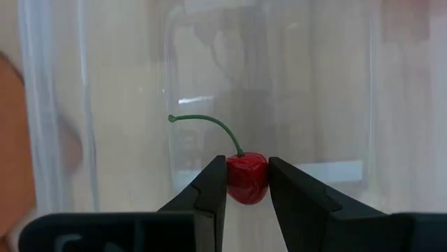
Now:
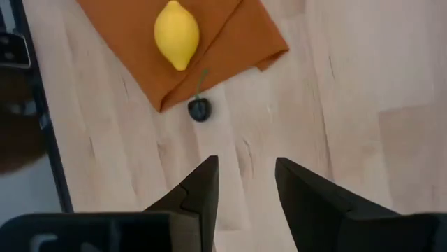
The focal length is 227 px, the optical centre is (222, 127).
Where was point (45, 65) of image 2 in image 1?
out of view
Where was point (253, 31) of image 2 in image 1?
out of view
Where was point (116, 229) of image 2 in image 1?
on the gripper
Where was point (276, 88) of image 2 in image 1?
out of view
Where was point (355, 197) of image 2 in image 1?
on the gripper
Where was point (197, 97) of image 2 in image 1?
out of view
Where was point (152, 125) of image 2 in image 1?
out of view
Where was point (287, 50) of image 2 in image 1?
out of view
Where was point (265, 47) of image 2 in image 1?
out of view
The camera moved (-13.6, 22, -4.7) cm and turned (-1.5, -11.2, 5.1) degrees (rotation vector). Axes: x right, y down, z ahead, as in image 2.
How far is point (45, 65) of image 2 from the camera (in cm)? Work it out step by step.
Match in image 1: out of view, so can't triangulate
Estimated depth ≈ 29.8 cm
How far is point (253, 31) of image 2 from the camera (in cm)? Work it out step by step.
Match in image 1: out of view, so can't triangulate
Estimated depth ≈ 22.4 cm
